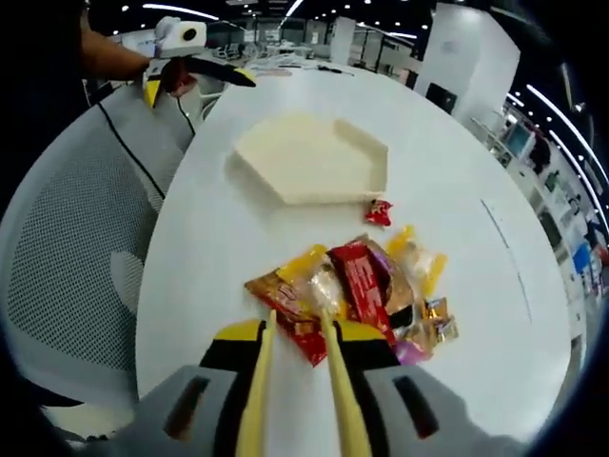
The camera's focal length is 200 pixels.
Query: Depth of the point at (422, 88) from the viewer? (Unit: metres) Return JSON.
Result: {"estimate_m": 2.020}
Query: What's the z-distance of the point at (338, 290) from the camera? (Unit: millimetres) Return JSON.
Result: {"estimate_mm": 153}
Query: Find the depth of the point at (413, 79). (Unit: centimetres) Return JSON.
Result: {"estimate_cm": 219.8}
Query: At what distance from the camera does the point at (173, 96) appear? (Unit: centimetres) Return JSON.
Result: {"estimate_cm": 25.0}
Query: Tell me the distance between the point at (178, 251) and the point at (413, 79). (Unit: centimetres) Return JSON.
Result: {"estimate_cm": 388.0}
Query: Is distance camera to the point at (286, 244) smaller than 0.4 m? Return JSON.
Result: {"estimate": true}
